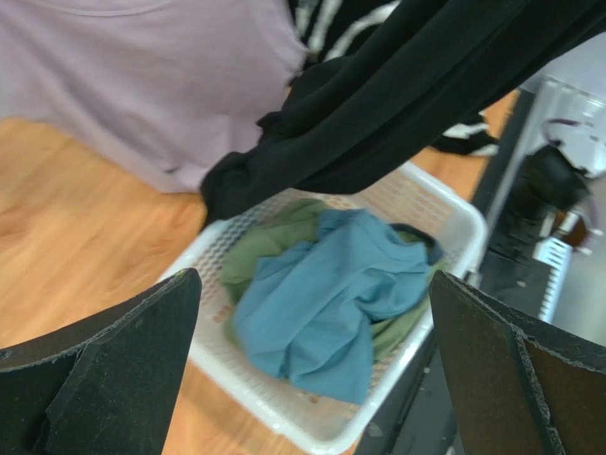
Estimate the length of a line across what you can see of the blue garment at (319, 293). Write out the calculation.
Physical size ≈ 13.2 cm
Endpoints: (258, 259), (371, 322)
Size in the image = √((371 − 258)² + (322 − 259)²) = 129 px
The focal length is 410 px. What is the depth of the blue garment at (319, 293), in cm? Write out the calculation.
Depth = focal length × physical size / size in the image = 410 × 13.2 / 129 = 42.0 cm
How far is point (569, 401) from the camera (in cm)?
6.7
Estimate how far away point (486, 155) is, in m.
0.692
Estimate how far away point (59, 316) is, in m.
0.523
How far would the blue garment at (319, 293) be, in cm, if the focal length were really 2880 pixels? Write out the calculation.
Depth = focal length × physical size / size in the image = 2880 × 13.2 / 129 = 294.7 cm
